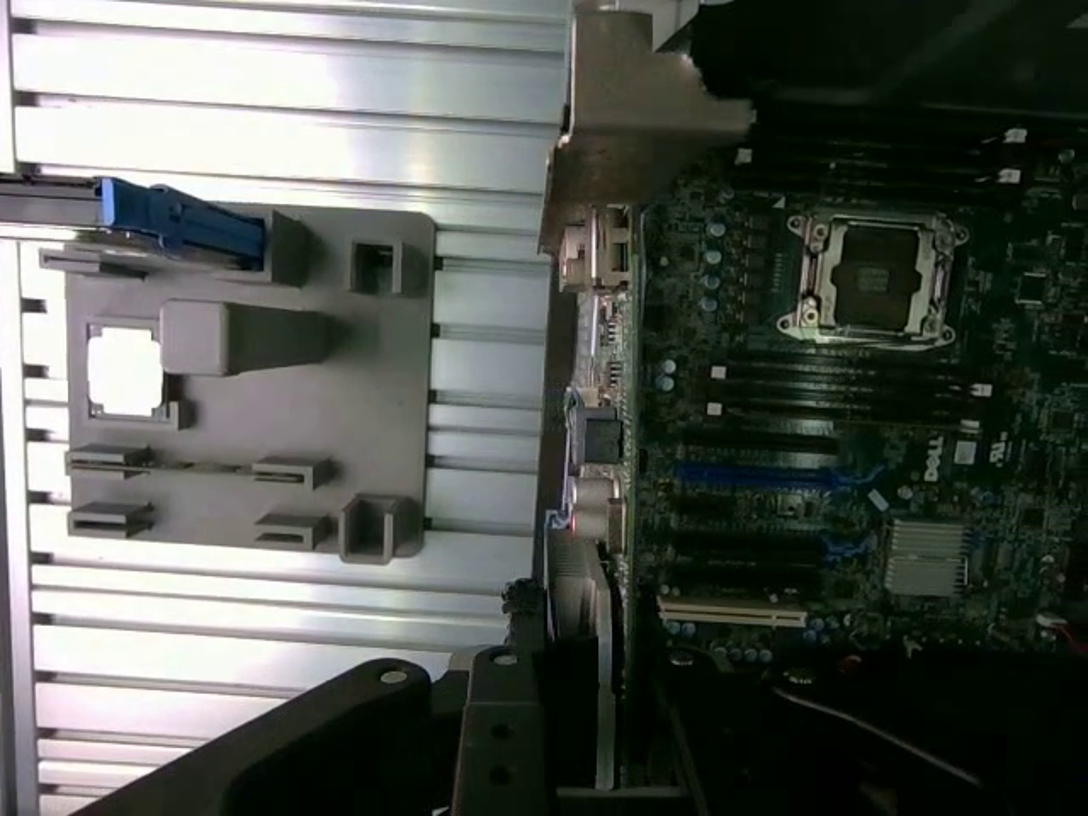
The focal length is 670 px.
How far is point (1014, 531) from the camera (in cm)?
39.2
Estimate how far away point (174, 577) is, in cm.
42.4
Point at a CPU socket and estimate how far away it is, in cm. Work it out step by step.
Position in the image: (874, 267)
Endpoints: (801, 271), (948, 285)
Apparent size = sqrt((948 - 801)**2 + (285 - 271)**2) = 148 px
Real size ~ 8.3 cm
Distance from the camera = focal length * real size / apparent size = 670 * 8.3 / 148 = 37.6 cm
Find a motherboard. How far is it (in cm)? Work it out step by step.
Position in the image: (855, 347)
Endpoints: (840, 121), (840, 646)
Apparent size = 646 - 121 = 525 px
Real size ~ 30.3 cm
Distance from the camera = focal length * real size / apparent size = 670 * 30.3 / 525 = 38.7 cm
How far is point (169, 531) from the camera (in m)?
0.412
